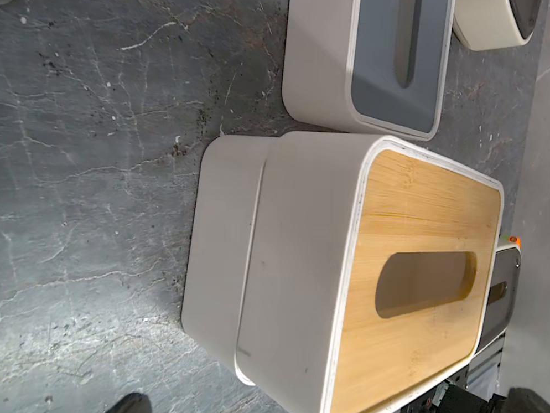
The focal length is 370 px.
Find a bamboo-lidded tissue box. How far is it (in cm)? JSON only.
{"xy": [343, 243], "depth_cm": 14.2}
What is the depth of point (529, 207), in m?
0.744
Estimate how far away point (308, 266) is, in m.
0.153
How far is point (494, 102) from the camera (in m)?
0.542
